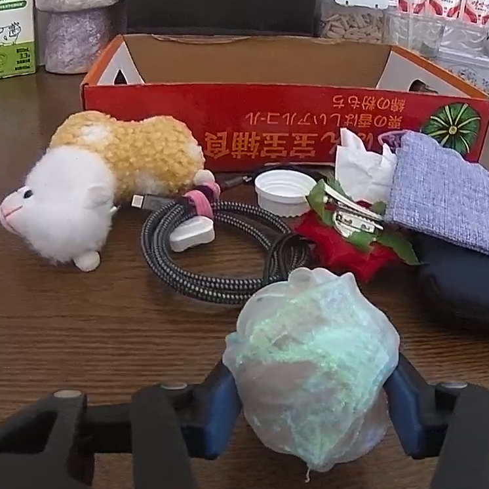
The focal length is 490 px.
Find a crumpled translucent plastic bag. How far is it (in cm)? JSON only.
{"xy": [314, 369], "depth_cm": 11.9}
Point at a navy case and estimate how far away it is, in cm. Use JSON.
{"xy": [484, 290], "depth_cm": 23.2}
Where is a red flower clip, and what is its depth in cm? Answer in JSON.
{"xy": [359, 244], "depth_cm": 24.8}
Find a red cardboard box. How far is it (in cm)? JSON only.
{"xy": [288, 120], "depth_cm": 35.2}
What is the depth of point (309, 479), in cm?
16.4
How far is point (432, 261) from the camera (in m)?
0.250
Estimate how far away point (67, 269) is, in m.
0.247
